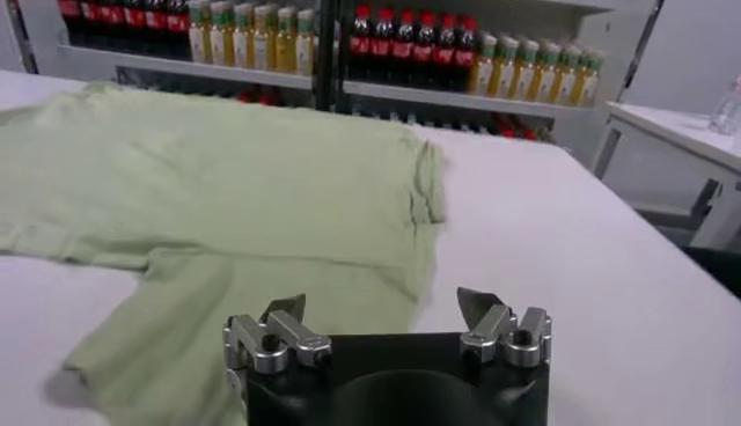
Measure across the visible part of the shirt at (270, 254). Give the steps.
Physical span ≈ 31.3 cm
Endpoints: (20, 254), (434, 254)
Span in the image = 434 − 20 = 414 px
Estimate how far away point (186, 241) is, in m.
0.308
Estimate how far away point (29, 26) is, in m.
1.248
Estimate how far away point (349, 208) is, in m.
0.387
